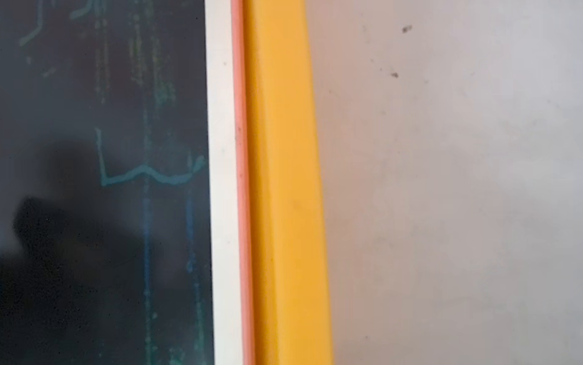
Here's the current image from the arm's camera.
Where along the depth axis is point (543, 64), counting from the camera, in cm? 12
Tell me how far into the scene point (519, 237) sits, measured from the camera. Answer in cm. 11
how far away is point (540, 221) from the camera in this shot
Answer in cm. 11
Tell me the distance from the camera to point (245, 149). Answer in cm. 12
i need the depth for point (70, 151)
Answer in cm. 13
Point (121, 253) to point (540, 221), how far, in cm? 12
